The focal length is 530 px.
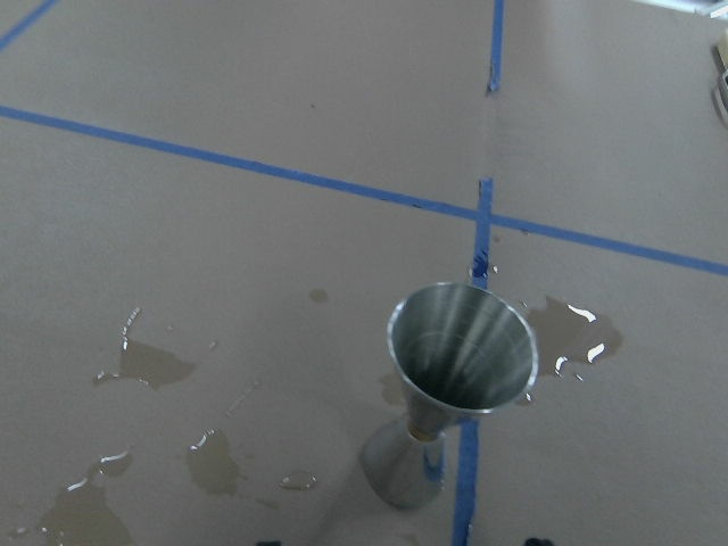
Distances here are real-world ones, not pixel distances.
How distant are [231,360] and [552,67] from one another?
411 mm

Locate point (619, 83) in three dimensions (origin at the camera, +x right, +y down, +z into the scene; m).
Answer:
(0.240, -0.182, 0.498)

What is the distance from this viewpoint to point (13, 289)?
29.6 centimetres

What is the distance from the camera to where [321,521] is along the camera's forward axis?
24.0 centimetres

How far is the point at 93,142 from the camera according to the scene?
37.4cm

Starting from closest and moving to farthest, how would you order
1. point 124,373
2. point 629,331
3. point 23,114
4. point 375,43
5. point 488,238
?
1. point 124,373
2. point 629,331
3. point 488,238
4. point 23,114
5. point 375,43

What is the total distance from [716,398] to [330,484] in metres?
0.226

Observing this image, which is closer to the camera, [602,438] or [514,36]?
[602,438]

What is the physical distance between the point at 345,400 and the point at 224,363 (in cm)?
6.7

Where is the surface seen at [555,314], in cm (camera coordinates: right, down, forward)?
(11.8, 2.4, 32.6)

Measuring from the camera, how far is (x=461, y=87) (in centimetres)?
46.5

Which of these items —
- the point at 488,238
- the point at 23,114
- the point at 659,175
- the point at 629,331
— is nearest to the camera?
the point at 629,331

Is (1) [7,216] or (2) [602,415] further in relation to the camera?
(1) [7,216]

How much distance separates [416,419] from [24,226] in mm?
278

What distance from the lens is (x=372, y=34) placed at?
19.81 inches

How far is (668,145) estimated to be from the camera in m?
0.447

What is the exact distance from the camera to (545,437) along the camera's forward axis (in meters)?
0.277

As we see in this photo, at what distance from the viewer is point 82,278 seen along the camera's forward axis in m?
0.305

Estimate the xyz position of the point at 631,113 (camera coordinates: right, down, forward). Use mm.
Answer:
(238, -145, 471)

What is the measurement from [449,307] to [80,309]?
216 millimetres

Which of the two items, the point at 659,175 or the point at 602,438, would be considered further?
the point at 659,175

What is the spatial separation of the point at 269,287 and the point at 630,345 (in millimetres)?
220

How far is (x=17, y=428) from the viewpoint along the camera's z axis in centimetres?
25.1
